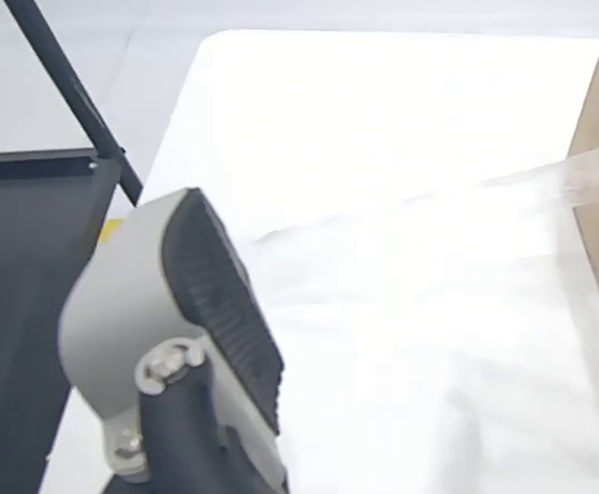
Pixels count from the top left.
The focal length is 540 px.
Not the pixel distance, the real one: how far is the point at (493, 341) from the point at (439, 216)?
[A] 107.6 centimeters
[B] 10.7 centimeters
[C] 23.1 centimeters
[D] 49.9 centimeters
[B]
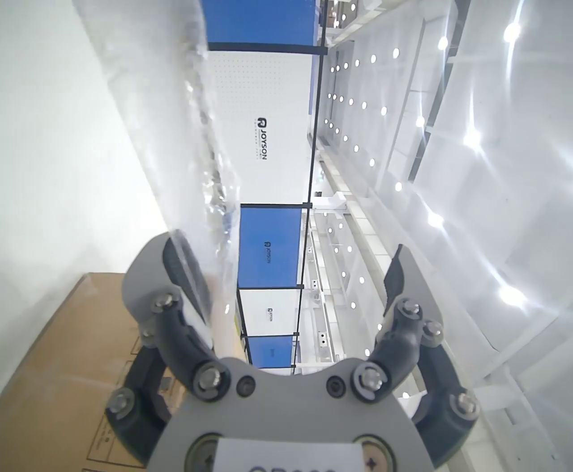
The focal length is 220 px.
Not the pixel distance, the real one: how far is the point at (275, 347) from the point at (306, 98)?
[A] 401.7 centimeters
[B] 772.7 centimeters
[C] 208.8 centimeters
[A]
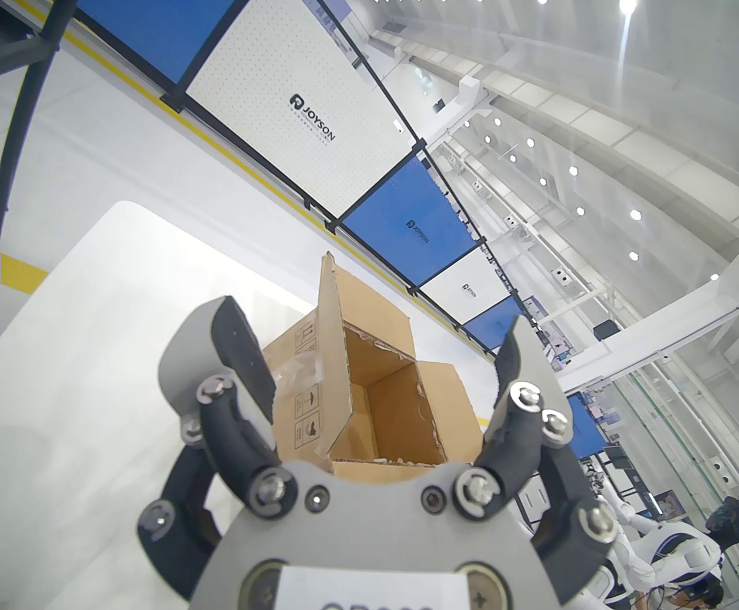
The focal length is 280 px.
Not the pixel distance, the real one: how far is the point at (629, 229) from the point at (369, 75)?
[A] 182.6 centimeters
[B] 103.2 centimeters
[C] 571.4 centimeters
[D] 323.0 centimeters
[C]
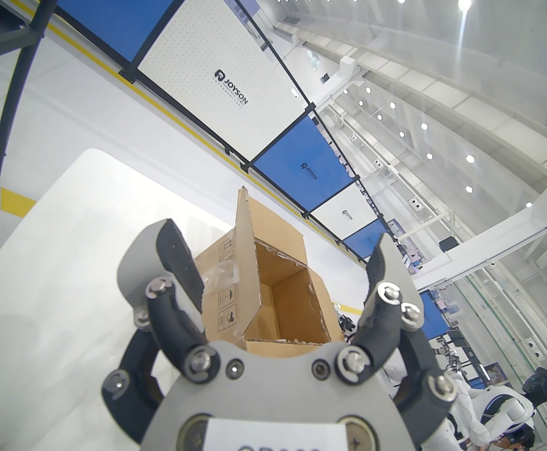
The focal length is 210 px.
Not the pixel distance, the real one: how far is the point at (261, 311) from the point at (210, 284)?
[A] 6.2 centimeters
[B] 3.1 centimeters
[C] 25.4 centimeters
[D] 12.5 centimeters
[C]
